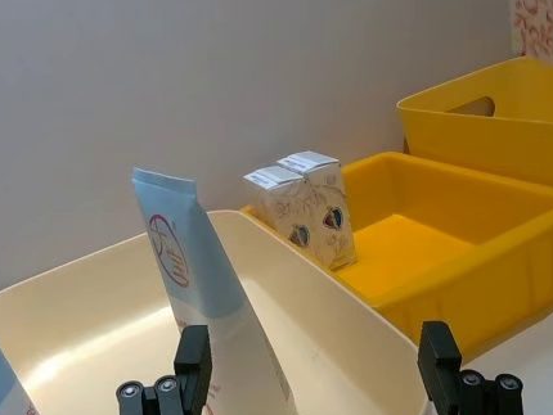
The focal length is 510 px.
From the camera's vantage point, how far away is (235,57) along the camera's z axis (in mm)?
466

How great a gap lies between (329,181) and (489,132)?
0.439ft

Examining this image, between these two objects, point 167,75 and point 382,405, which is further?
point 167,75

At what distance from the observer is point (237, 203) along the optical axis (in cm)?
49.9

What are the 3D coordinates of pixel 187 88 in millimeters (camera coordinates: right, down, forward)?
(-78, -104, 457)

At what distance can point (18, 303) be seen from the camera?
0.438m

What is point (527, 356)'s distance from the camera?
12.01 inches

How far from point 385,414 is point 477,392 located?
0.478 feet

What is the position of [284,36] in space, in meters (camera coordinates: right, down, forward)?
(0.008, -0.156, 0.477)

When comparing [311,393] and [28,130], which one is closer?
[311,393]

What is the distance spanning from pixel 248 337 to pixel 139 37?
0.975ft

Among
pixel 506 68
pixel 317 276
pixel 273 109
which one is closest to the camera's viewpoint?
pixel 317 276

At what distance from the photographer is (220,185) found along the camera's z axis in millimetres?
489

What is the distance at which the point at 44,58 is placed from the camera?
1.352 feet

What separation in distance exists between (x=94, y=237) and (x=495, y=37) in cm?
46.8

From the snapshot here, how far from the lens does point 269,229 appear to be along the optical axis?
0.415 meters

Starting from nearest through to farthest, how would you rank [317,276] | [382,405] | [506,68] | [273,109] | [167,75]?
[382,405] → [317,276] → [167,75] → [273,109] → [506,68]

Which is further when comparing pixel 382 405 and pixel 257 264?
pixel 257 264

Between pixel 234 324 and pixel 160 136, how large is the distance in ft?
0.878

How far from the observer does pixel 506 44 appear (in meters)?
0.568

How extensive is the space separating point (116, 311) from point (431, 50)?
411 millimetres

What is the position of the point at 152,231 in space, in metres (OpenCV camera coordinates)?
(-0.060, 0.012, 0.247)

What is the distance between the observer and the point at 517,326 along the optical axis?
0.330 m
